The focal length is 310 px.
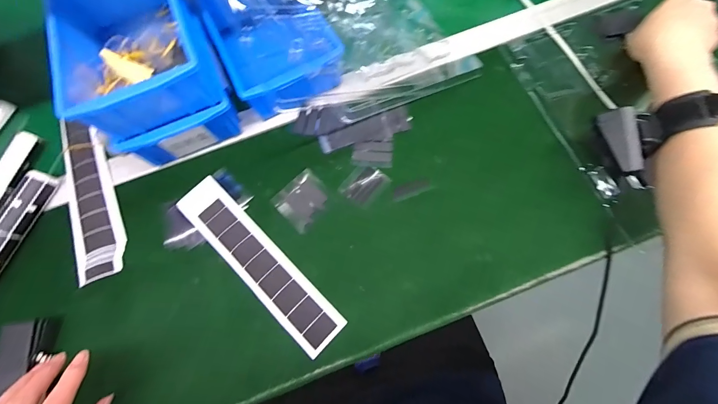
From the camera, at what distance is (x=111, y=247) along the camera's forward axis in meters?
0.37

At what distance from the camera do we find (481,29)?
44.4 cm

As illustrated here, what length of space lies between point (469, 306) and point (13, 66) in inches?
32.68

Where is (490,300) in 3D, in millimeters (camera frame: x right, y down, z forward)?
(141, 106, 333)

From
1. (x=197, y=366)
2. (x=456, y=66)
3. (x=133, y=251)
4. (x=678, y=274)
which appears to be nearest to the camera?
(x=678, y=274)

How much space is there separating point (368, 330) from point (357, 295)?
0.122 ft

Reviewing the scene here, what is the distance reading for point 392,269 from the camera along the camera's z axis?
34.9cm

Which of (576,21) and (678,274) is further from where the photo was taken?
(576,21)

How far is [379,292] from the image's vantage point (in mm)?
343

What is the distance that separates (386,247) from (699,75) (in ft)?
1.11

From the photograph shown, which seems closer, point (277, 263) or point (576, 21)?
point (277, 263)

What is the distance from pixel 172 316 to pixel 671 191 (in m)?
0.52

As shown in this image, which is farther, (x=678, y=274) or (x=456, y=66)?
(x=456, y=66)

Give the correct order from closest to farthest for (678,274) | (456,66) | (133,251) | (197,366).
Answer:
(678,274) → (197,366) → (133,251) → (456,66)

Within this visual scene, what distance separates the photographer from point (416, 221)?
0.37 metres

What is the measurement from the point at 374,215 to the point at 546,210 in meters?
0.20

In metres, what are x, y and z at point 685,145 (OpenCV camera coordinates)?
(0.300, -0.052, 0.285)

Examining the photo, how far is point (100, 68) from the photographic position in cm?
36.5

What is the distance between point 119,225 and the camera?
1.249ft

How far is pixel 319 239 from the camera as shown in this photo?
1.193 ft

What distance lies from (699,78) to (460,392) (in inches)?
18.45

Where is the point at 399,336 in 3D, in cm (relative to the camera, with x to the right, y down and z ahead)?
(4.3, 14.2, 32.6)

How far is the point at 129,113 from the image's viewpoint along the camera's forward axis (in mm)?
320
